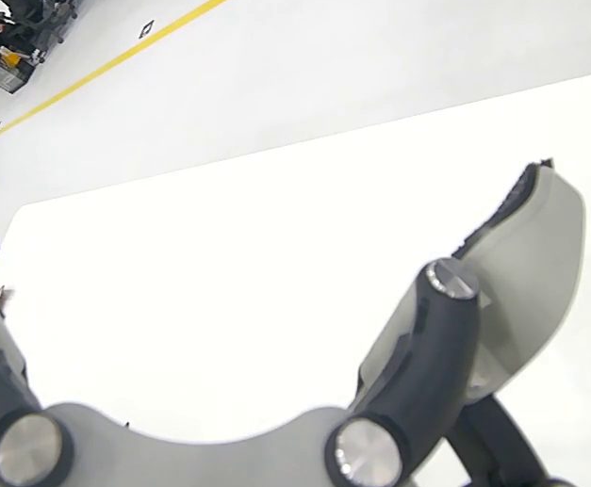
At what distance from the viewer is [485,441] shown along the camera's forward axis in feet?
0.30

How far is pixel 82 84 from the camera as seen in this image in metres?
2.51

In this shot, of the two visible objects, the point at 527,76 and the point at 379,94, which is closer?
the point at 527,76

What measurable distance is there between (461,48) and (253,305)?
38.92 inches

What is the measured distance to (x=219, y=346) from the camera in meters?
0.42

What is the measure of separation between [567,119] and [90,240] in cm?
58.7

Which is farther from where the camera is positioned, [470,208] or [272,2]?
[272,2]

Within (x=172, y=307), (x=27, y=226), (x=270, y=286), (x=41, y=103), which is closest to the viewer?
(x=270, y=286)

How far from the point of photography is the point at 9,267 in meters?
0.76

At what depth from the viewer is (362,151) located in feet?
1.28

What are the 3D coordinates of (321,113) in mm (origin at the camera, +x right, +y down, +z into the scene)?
(78, -378, 1310)

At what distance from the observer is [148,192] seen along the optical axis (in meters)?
0.58

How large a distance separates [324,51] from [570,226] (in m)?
1.45

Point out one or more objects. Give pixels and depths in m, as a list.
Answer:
- white table (287, 277): 0.397 m

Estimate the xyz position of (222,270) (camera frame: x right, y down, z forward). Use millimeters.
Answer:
(-72, 27, 448)

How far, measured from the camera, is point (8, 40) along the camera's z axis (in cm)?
294.0

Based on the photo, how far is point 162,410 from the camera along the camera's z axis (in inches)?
17.12

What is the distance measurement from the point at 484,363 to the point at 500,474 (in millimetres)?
18
